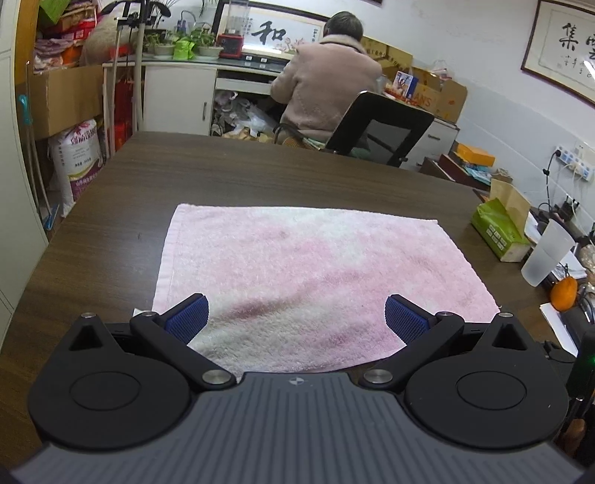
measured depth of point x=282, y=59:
169.6 centimeters
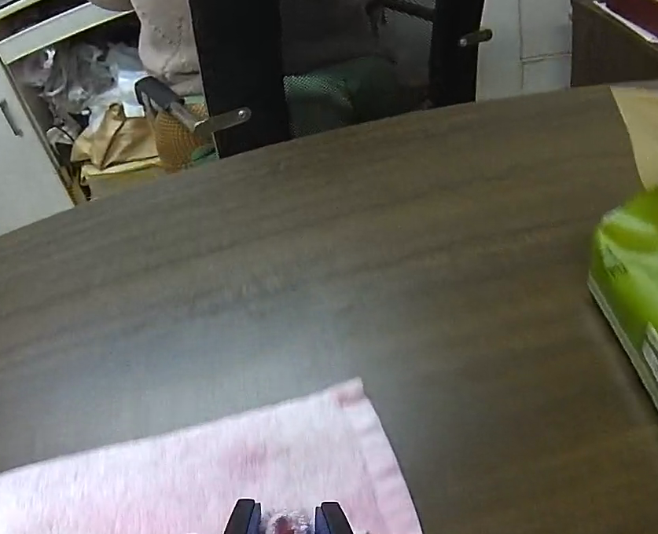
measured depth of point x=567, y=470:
23.3 centimeters
